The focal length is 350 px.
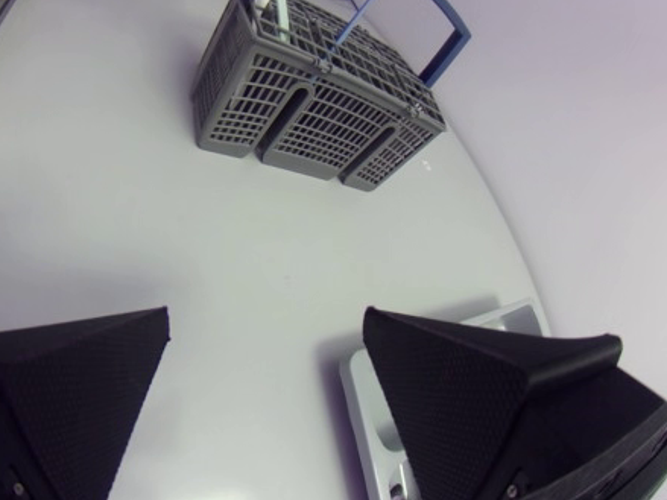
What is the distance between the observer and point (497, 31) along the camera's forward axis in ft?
2.116

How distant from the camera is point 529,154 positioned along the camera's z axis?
65.8cm

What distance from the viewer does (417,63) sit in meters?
0.831

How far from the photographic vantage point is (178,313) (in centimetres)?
20.3

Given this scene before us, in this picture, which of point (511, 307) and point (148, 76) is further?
point (511, 307)

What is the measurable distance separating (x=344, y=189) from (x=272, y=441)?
0.863ft

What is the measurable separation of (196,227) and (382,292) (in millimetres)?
184

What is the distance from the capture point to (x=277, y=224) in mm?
290

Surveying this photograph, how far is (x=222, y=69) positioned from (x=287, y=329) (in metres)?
0.211

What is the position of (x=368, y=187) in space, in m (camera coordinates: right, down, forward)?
(0.041, -0.070, 0.391)

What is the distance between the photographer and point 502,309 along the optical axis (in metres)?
0.367

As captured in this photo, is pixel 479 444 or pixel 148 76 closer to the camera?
pixel 479 444

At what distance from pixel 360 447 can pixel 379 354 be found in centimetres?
15.1

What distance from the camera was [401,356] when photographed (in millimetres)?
88

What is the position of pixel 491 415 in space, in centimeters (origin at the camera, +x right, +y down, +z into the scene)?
(3.1, 3.1, 5.5)

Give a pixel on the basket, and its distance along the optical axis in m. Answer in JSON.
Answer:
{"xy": [307, 116], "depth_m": 0.276}

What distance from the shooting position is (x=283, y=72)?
0.232 metres

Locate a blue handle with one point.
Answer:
(452, 50)

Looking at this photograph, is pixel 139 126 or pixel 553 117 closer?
pixel 139 126
